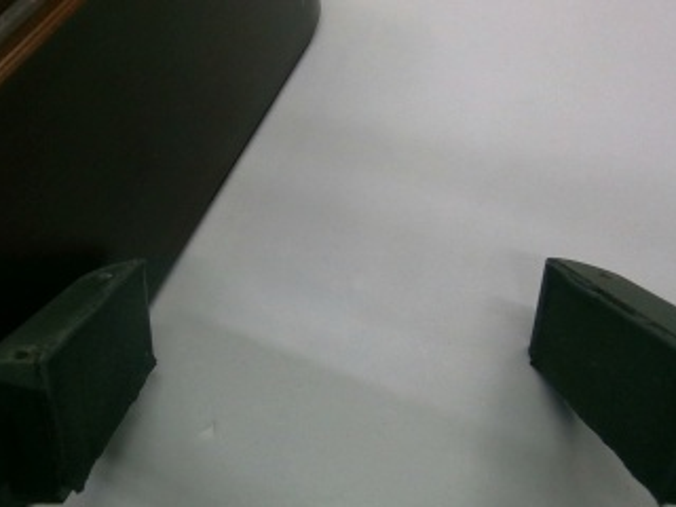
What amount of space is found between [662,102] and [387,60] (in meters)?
0.093

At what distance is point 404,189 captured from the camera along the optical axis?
0.152 m

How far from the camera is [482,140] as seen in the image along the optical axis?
15.8cm

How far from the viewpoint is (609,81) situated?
165 mm

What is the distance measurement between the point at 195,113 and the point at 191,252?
4.3 centimetres

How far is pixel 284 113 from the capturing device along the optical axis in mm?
168

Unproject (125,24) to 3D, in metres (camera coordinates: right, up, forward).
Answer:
(-0.046, 0.050, 0.096)

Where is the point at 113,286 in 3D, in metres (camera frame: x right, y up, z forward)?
(-0.040, -0.006, 0.080)

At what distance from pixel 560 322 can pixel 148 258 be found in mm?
97

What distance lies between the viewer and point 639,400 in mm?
75

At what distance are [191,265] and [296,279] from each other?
0.033m

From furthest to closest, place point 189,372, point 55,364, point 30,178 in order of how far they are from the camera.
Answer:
point 189,372
point 30,178
point 55,364

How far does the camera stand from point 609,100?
0.161 meters

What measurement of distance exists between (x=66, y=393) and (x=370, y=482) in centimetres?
7.8

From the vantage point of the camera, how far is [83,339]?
6.8 cm

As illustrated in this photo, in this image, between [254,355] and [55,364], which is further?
[254,355]

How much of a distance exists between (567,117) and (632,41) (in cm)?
4.5

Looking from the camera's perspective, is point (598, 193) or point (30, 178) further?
point (598, 193)

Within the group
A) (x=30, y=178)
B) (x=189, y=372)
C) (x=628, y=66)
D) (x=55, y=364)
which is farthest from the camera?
(x=628, y=66)

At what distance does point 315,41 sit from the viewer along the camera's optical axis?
0.610ft

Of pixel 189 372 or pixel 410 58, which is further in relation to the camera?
pixel 410 58

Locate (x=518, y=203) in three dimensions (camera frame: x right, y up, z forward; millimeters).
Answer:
(55, 15, 146)

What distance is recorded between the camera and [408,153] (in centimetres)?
15.8
